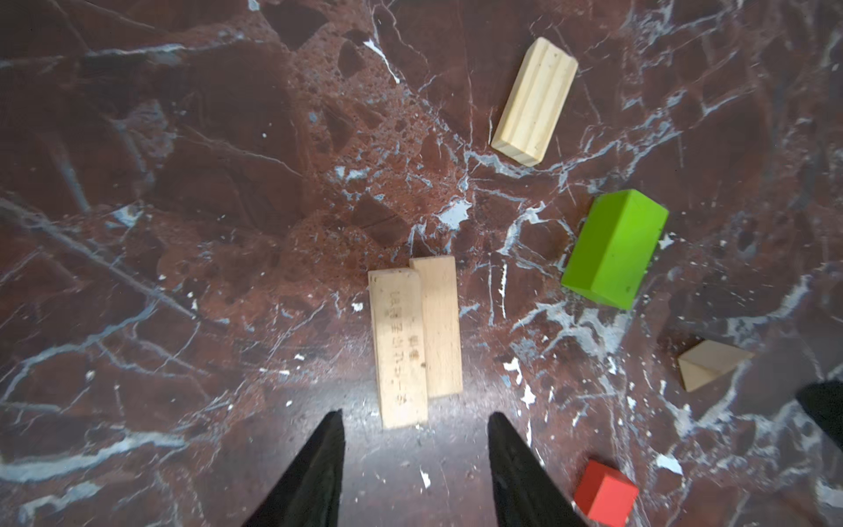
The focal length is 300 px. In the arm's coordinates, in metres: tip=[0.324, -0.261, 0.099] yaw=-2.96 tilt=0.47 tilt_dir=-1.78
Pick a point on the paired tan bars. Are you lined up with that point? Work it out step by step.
Paired tan bars: pixel (413, 339)
Spot straight below the gripper: (394, 365)
Gap right in the picture: about 0.009 m
Gap up in the picture: about 0.013 m
Picture right, in the arm's axes = (cos(yaw), sin(yaw)) = (cos(-2.96), sin(-2.96)) = (-0.984, -0.181)
Picture up, in the arm's axes = (-sin(yaw), cos(yaw)) = (0.181, -0.984)
Move = gap right * picture right + gap up * picture up = 0.009 * (-0.984, -0.181) + 0.013 * (0.181, -0.984) = (-0.007, -0.014) m
Goal = tip + move = (0.324, -0.261) + (-0.007, -0.014) = (0.317, -0.275) m
Distance to move = sqrt((-0.007)^2 + (-0.014)^2) = 0.016 m
Lined up (within 0.02 m)? 0.016 < 0.02, so yes
